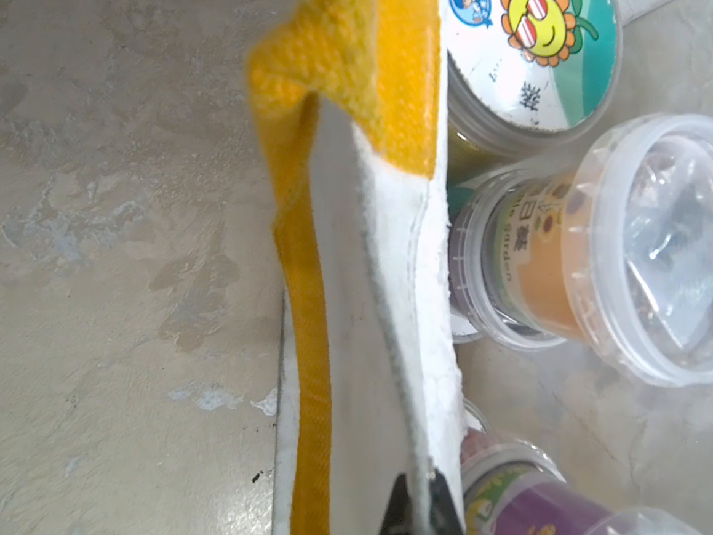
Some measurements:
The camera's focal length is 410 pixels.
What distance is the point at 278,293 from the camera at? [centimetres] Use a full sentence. The distance between the lens and the point at 278,293 is 28.3 cm.
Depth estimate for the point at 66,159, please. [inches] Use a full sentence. The distance between the lens and the point at 66,159 is 10.3 in.
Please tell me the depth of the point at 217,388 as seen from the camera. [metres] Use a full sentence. In this image, the depth of the point at 217,388 is roughly 0.275 m.
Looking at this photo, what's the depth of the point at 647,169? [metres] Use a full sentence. Relative to the camera, the point at 647,169 sits at a depth of 0.100 m.
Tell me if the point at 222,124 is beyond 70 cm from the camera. nope
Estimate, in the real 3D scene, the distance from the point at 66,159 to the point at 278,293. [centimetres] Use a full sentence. The vector from the point at 66,159 to the point at 278,293 has a length of 13.5 cm.
